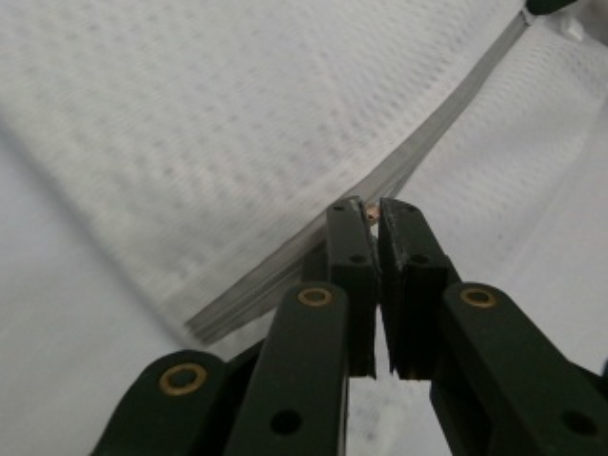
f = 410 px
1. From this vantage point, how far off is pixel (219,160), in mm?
138 mm.
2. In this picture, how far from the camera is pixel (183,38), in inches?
5.6 in.
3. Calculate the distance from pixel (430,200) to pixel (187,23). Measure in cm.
11.4 cm.
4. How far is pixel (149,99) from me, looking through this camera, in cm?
13.4 cm.
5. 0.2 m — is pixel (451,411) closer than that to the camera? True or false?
True.
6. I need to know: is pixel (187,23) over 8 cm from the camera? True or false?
True.
